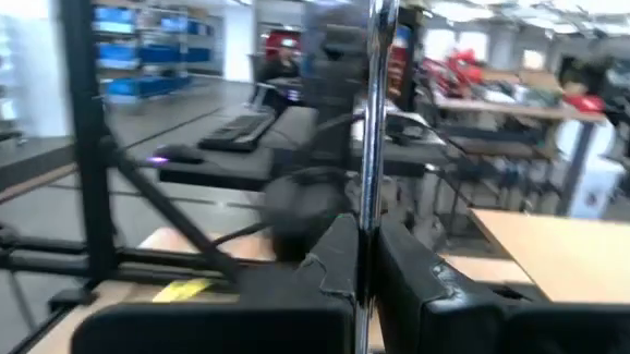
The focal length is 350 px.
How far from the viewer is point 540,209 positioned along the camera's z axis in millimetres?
2702

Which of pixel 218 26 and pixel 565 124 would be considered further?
pixel 218 26

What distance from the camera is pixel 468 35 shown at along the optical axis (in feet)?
8.430

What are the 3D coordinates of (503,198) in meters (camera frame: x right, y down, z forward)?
(1.494, 0.173, 2.720)

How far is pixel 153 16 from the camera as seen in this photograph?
4.396 meters

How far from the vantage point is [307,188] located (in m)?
0.317

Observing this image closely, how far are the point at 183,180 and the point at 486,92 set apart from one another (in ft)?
7.346

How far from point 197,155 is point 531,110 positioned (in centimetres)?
226.2

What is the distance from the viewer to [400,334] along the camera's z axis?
73 mm

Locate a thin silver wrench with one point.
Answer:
[376,104]

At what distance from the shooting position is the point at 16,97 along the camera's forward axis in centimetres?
353.3

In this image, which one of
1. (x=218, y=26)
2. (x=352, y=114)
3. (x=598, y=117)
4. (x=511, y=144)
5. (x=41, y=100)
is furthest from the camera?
(x=218, y=26)

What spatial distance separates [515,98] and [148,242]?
2.509m

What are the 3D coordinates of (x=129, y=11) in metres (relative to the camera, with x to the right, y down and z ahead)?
(-2.245, -2.007, 4.297)

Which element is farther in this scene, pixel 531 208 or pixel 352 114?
pixel 531 208

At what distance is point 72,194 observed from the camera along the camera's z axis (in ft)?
8.757

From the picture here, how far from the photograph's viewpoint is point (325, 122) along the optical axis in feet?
1.282

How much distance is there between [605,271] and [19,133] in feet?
15.089
